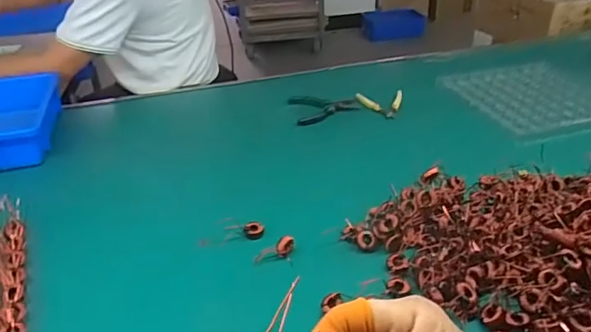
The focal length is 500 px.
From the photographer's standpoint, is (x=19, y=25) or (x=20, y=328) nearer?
(x=20, y=328)

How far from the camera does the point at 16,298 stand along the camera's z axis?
59.2 centimetres

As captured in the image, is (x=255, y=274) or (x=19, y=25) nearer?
(x=255, y=274)

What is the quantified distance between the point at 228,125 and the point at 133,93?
12.37 inches

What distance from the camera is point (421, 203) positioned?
0.672 m

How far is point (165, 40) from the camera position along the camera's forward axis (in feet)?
3.833

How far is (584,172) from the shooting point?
742mm

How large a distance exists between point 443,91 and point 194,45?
59.1cm

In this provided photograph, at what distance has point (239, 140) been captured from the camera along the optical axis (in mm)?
1004

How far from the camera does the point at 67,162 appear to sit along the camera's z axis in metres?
1.090

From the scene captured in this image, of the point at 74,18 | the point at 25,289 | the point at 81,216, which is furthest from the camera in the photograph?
the point at 74,18

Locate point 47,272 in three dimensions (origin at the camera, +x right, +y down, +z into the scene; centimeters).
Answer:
(-31.0, 13.4, 63.3)

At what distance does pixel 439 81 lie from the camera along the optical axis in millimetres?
1114

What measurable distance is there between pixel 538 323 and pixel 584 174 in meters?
0.323

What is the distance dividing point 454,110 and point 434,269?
1.643ft

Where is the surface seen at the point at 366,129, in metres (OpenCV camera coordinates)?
(0.132, -0.068, 0.943)

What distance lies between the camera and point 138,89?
3.955 ft

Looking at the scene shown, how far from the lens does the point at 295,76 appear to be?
1.167 meters

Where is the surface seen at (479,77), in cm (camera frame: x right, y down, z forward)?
(40.4, -19.5, 111.0)

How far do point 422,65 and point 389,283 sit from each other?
75.5 cm

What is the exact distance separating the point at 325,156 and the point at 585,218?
0.432 metres

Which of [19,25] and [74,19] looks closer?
[74,19]

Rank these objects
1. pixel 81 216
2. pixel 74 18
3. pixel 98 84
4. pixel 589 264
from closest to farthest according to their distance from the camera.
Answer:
1. pixel 589 264
2. pixel 81 216
3. pixel 74 18
4. pixel 98 84
